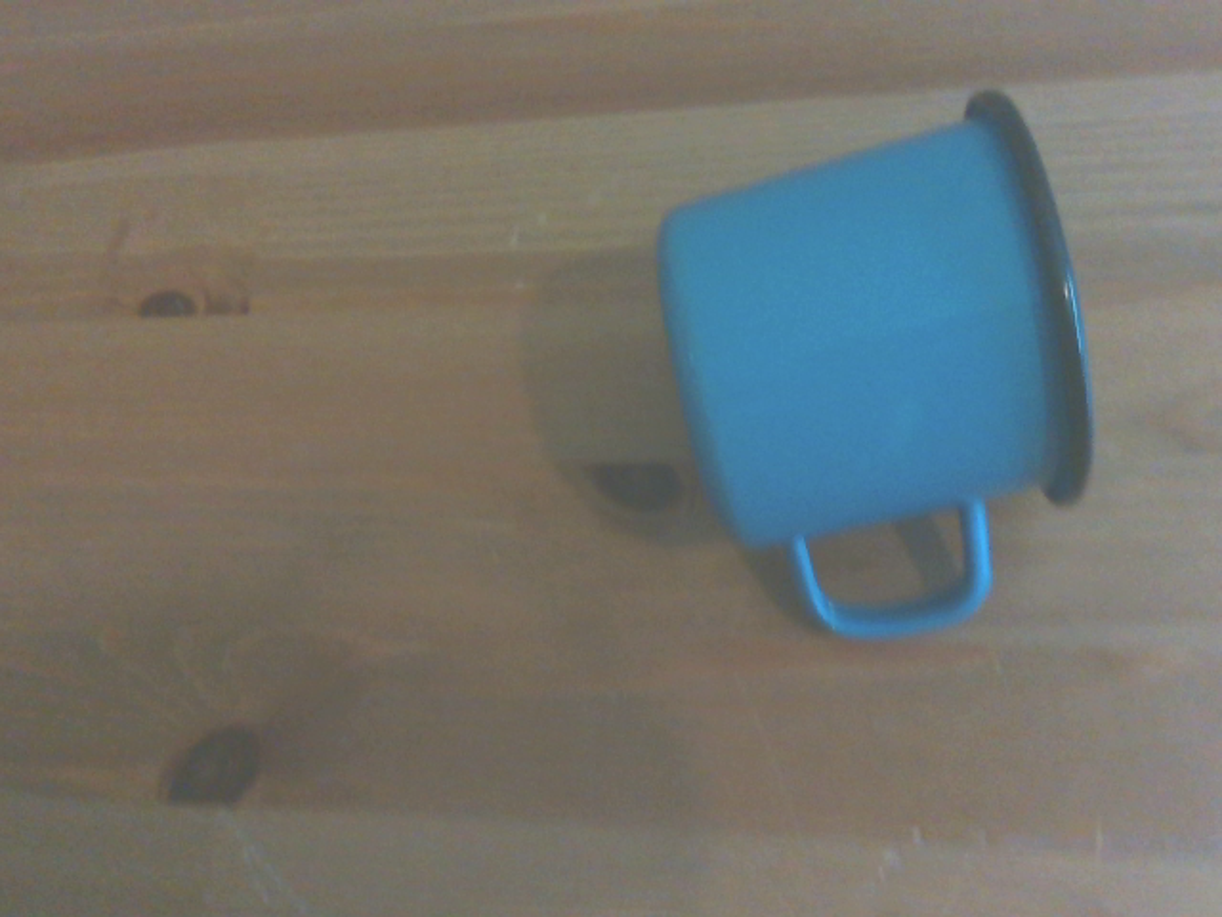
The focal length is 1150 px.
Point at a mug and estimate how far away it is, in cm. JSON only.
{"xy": [871, 342], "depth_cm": 23.4}
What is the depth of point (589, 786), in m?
0.301
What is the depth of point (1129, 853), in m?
0.274
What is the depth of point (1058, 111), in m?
0.323
